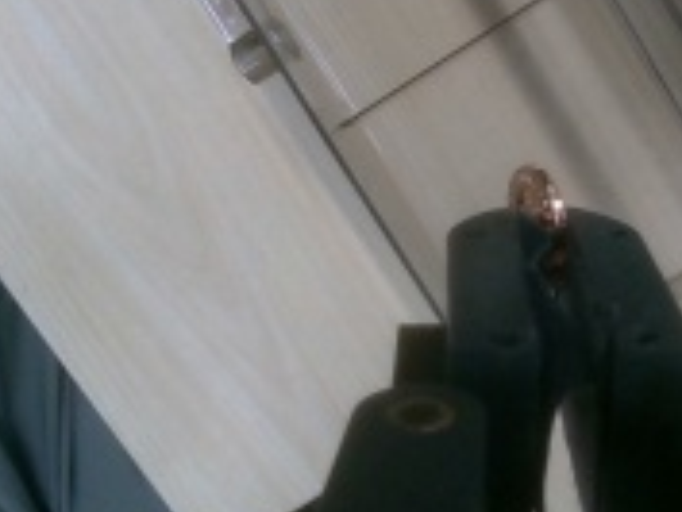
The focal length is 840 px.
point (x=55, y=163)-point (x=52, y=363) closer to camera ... point (x=55, y=163)
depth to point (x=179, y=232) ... 11.4 inches
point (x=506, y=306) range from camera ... 3.4 inches
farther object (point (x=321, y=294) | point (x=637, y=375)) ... point (x=321, y=294)
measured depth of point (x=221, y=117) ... 11.0 inches
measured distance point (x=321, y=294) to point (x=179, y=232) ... 2.0 inches
